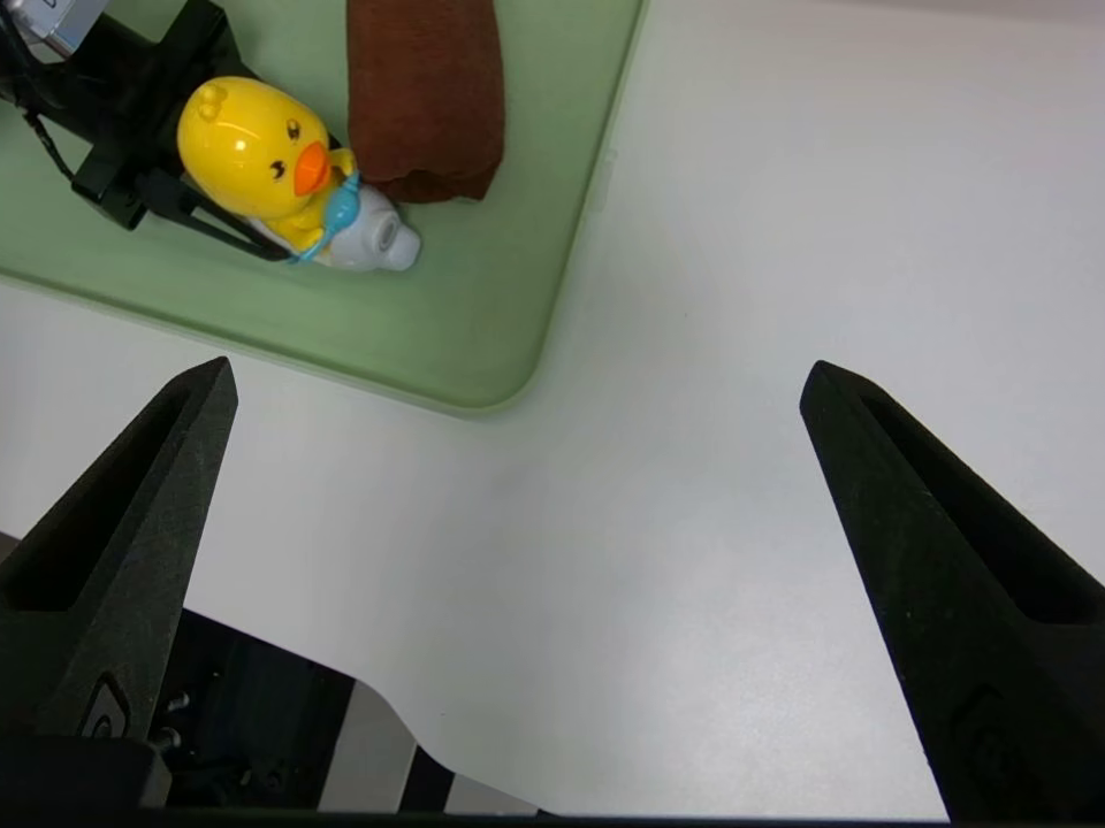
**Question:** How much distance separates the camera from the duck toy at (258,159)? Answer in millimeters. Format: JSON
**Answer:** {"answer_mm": 298}

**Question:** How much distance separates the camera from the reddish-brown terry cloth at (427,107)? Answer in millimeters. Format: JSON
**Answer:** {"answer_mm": 323}

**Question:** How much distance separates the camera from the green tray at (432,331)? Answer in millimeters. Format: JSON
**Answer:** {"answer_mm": 376}

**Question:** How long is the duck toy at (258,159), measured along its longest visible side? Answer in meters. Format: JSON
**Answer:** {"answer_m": 0.121}

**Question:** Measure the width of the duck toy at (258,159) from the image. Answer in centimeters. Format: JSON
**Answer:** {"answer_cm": 5.0}

